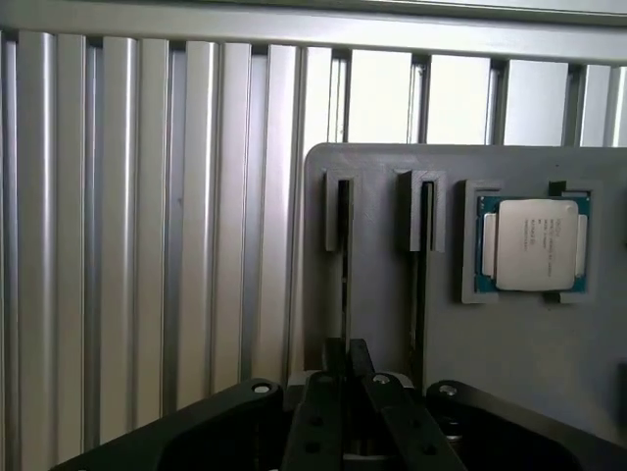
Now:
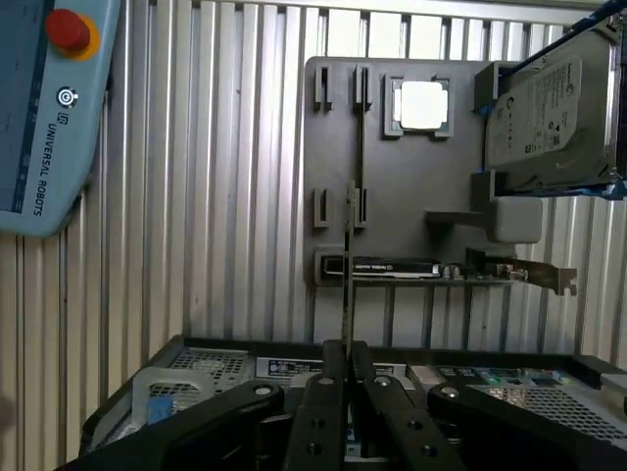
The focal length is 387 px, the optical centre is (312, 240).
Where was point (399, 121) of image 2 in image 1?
[491, 275]
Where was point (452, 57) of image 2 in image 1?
[585, 136]
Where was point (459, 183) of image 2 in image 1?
[597, 379]
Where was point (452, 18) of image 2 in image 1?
[585, 63]
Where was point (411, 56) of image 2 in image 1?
[510, 138]
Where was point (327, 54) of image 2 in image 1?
[348, 134]
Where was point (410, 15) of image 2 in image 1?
[508, 59]
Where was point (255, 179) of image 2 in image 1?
[209, 368]
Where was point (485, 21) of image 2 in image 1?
out of view
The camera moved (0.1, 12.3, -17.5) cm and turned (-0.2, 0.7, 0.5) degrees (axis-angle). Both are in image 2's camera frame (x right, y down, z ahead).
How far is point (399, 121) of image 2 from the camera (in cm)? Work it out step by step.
Match in image 1: (491, 275)
Lens distortion: small
With the camera's turn undone = (491, 275) rotated by (0.2, -0.7, -0.5) degrees = (486, 272)
Shift in y = 272 − 121 = 151 px
Pixels from centre = 272 − 240 = 32 px
Depth = (focal length × move down − pixels from centre × move ahead) / shift = (387 × 12.3 − 32 × (-17.5)) / 151 = (4760.1 − (-560)) / 151 = 5320.1 / 151 = 35.2 cm
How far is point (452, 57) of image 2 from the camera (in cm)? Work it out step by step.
Match in image 1: (585, 136)
Lens distortion: small
With the camera's turn undone = (585, 136) rotated by (0.2, -0.7, -0.5) degrees = (577, 133)
Shift in x = 577 − 452 = 125 px
Pixels from centre = 577 − 312 = 265 px
Depth = (focal length × move right − pixels from centre × move ahead) / shift = (387 × 0.1 − 265 × (-17.5)) / 125 = (38.7 − (-4637.5)) / 125 = 4676.2 / 125 = 37.4 cm
